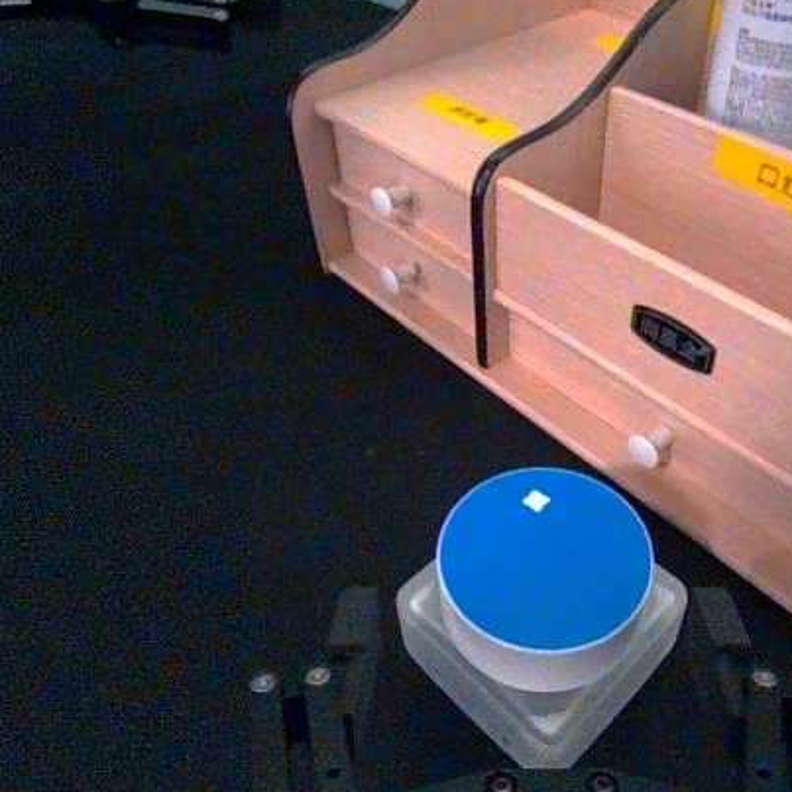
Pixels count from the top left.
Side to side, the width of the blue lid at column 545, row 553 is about 5.2 cm.
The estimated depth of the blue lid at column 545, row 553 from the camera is 19.0 cm.
